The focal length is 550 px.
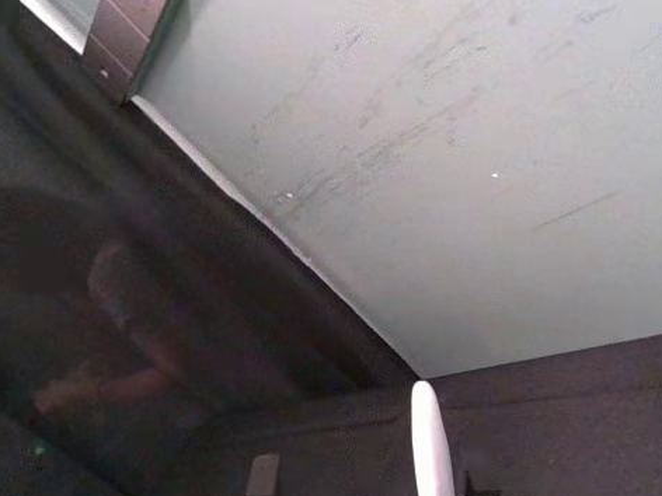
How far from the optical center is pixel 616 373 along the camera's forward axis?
1.137 ft

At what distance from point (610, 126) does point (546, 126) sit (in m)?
0.066

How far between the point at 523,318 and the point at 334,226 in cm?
33.2

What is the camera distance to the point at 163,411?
0.949 m

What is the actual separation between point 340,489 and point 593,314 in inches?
18.60

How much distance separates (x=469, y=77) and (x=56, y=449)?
2.659ft

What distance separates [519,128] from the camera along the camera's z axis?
642 mm

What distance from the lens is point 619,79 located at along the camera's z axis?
55.5cm

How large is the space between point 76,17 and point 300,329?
2.076 ft

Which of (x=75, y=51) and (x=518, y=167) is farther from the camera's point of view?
(x=75, y=51)

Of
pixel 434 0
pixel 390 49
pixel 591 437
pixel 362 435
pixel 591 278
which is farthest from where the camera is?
pixel 591 278

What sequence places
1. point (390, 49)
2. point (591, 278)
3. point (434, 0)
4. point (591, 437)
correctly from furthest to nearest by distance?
point (591, 278) → point (390, 49) → point (434, 0) → point (591, 437)

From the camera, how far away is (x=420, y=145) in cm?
72.6

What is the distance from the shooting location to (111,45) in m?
0.832

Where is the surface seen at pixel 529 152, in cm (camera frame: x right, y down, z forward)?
(23.5, -11.3, 65.6)

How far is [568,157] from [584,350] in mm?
322

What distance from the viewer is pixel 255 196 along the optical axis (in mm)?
970

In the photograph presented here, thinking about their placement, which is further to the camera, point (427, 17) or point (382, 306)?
point (382, 306)

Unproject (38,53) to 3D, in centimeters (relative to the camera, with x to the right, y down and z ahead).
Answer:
(-47.2, -31.3, 89.9)

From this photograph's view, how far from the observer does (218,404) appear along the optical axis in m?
0.981

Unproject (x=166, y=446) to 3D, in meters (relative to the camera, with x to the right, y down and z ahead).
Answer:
(-0.285, 0.344, 0.942)

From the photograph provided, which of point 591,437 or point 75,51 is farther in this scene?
point 75,51

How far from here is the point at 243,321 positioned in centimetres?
99.2
